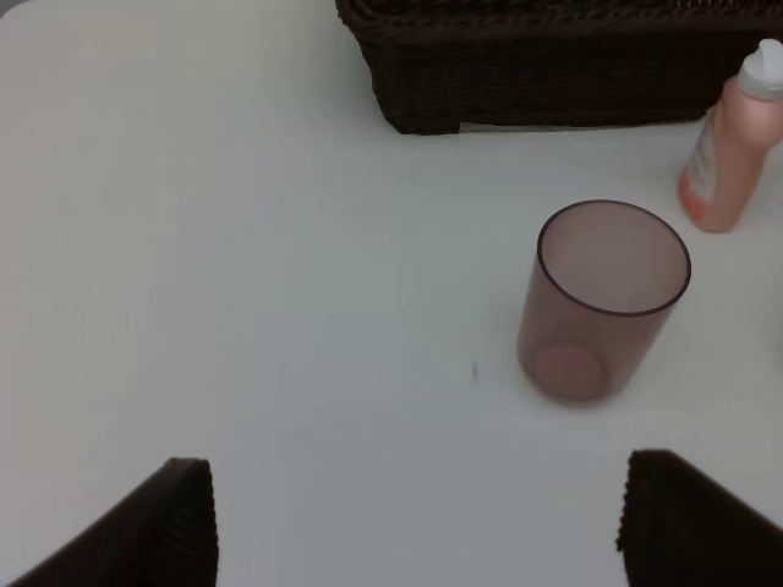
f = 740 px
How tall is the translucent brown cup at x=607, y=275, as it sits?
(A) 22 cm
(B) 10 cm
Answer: B
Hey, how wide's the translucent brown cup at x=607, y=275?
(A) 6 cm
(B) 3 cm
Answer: A
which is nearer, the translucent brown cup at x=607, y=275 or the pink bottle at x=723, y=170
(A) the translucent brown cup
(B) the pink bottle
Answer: A
